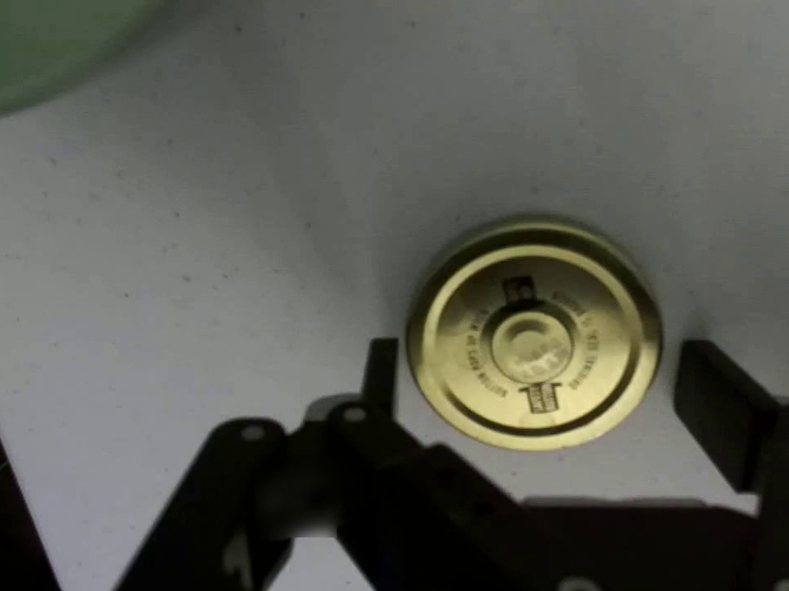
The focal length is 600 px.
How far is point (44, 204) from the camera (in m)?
0.17
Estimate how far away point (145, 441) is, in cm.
19.5
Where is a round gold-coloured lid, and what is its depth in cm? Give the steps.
Position in the image: (535, 336)
Edge pixels: (432, 405), (633, 271)
Apparent span = sqrt((633 - 432)**2 + (405 - 271)**2) = 242 px
Real span ~ 6.3 cm
Depth = focal length * real span / apparent span = 600 * 6.3 / 242 = 15.6 cm
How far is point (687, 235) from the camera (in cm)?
15.2
